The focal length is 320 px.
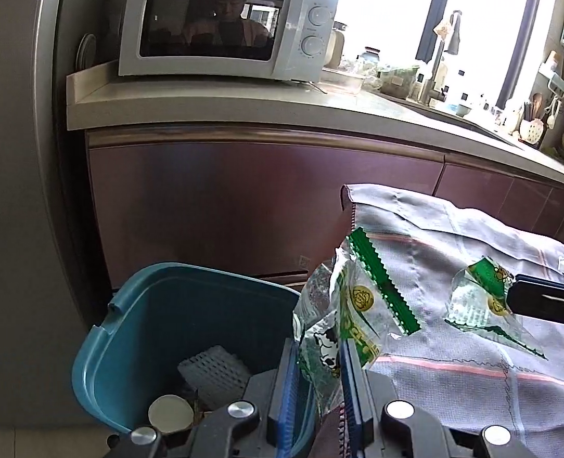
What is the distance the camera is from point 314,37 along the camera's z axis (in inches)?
24.60

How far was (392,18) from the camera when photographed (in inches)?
42.54

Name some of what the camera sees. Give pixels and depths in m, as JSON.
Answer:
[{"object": "blue bin", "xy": [170, 306], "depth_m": 0.327}]

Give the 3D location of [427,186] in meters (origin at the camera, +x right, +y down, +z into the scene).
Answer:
(0.335, -0.107, 0.689)

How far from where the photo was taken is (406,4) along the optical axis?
3.446ft

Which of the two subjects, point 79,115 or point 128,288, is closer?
point 128,288

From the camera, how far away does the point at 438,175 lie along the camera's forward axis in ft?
2.229

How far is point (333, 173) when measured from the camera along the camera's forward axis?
593 mm

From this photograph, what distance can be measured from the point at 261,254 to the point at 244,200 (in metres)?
0.137

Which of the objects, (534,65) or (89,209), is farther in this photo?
(534,65)

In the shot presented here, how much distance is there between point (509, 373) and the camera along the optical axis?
18.1cm

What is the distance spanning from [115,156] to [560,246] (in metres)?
0.755

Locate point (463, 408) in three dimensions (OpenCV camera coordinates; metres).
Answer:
(0.118, 0.116, 0.161)

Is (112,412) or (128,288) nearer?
(112,412)

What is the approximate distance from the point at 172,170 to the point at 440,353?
45.7 cm

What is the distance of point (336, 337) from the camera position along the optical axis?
119 millimetres

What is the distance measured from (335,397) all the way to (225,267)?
0.543 meters

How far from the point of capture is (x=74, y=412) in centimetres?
59.5
